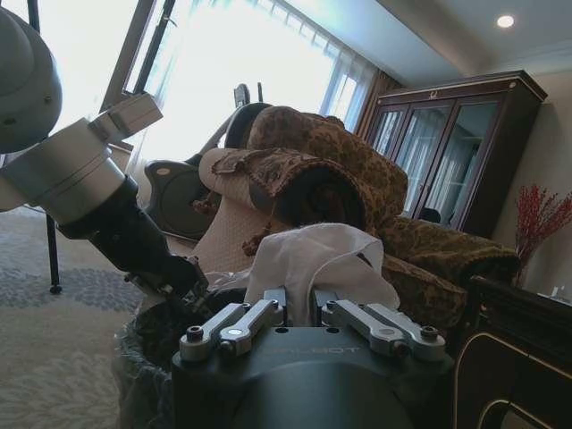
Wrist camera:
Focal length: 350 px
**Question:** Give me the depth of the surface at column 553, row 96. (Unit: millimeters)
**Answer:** The surface at column 553, row 96 sits about 2759 millimeters away.

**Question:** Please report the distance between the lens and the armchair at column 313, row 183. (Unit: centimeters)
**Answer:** About 95.7 centimeters from the camera.

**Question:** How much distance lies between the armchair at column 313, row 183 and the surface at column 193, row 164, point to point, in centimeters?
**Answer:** Somewhere around 176.2 centimeters.

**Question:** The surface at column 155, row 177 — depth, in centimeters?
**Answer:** Somewhere near 239.4 centimeters.

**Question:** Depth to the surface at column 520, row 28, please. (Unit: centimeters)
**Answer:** Its depth is about 279.5 centimeters.

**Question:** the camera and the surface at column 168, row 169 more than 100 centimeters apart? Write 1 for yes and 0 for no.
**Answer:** 1

